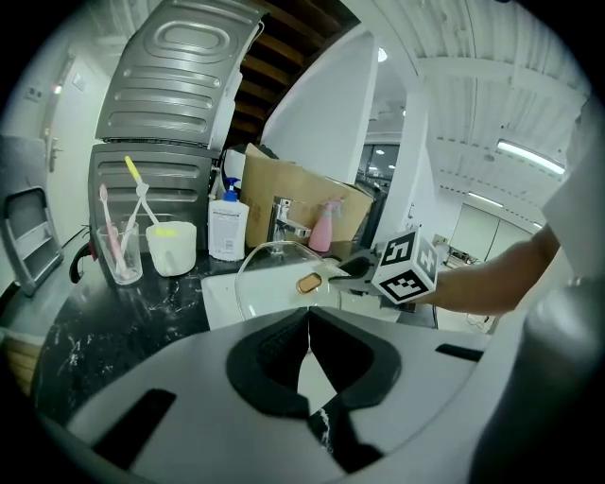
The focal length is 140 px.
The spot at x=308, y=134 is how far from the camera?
1.180 m.

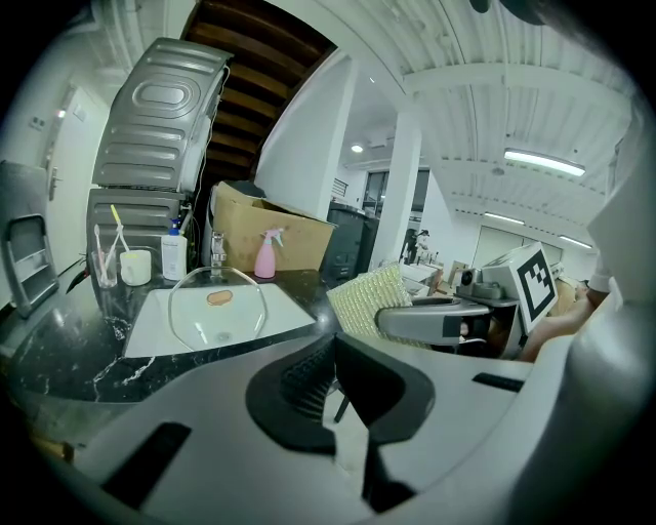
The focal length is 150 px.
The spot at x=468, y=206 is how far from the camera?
3.861 m.

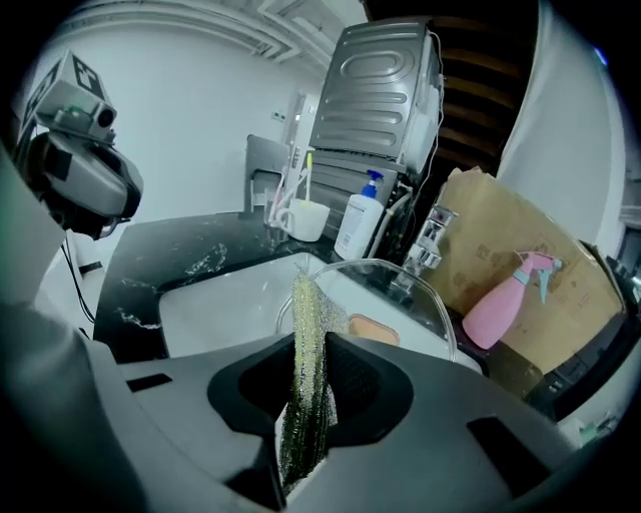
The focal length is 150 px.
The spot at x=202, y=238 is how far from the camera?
0.272 m.

